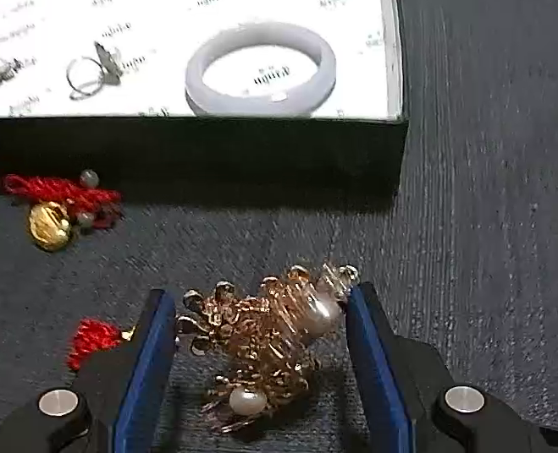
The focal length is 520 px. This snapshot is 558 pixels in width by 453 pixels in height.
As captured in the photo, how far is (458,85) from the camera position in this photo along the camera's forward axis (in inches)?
8.65

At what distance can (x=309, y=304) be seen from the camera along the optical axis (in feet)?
0.392

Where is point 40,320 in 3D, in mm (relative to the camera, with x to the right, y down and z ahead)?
(-82, 34, 164)

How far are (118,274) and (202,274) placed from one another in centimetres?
3.0

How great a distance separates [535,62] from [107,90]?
0.702ft

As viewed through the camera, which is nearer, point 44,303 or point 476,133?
point 44,303

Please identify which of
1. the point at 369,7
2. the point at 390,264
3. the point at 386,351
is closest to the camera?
the point at 386,351

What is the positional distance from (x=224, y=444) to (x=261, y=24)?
0.194 meters

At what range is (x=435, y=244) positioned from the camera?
6.70 inches

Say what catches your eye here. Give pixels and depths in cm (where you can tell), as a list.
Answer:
- tray (103, 139): 17.6 cm
- ring (90, 71)
- gold bell (59, 208): 18.5 cm
- white jade bangle (259, 75)

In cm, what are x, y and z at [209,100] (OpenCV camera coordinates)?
(-2.9, -5.3, 21.5)

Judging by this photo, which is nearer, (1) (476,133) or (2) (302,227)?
(2) (302,227)

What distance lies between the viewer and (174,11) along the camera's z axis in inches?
11.03

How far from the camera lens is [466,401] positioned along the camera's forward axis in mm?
76

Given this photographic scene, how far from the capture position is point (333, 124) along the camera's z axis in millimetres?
161

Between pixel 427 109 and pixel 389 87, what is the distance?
0.019 metres

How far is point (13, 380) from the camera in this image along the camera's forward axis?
0.150 meters

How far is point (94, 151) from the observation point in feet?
0.599
